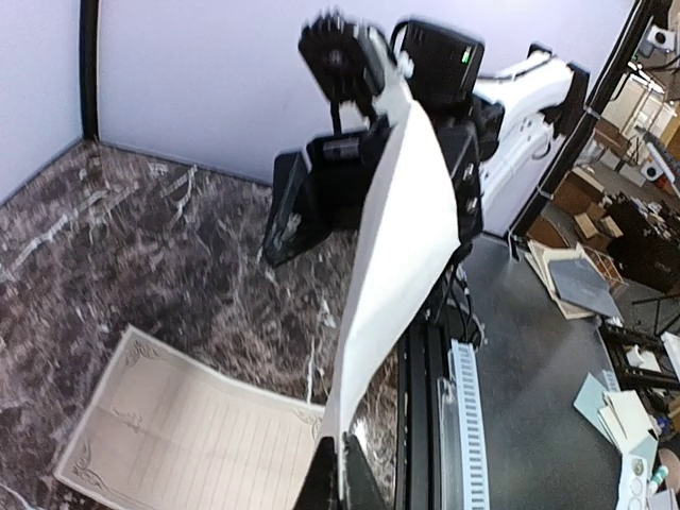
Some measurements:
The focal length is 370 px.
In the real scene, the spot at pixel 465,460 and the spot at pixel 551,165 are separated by 0.589 m, point to point.
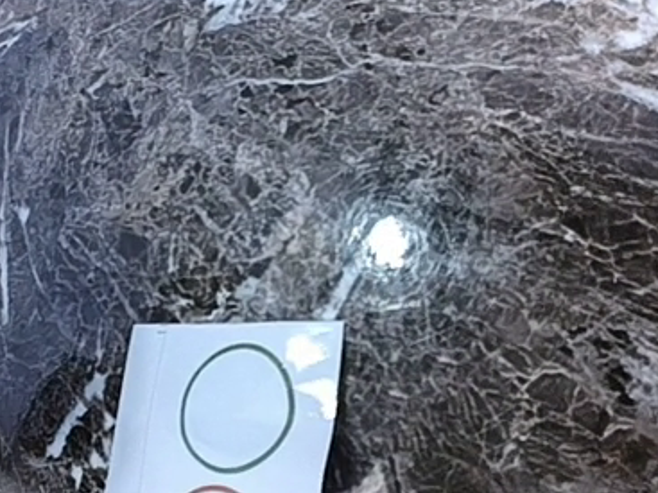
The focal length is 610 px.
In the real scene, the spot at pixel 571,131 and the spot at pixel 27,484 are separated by 0.195 m, point to point.
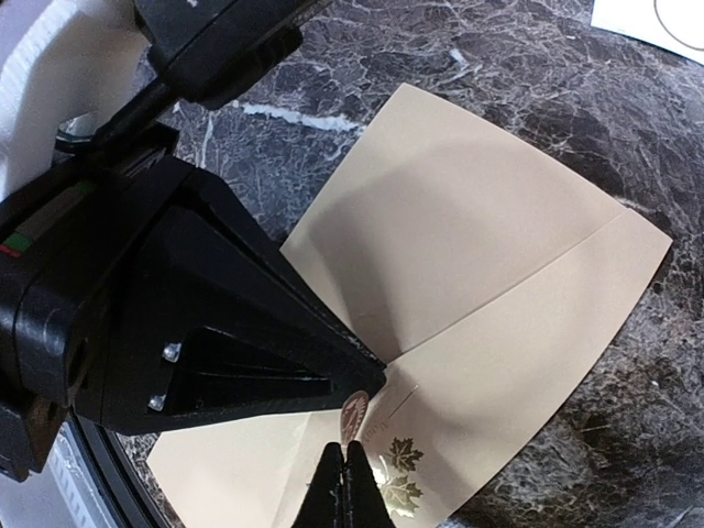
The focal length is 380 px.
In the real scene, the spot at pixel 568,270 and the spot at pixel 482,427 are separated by 0.053 m, point to point.
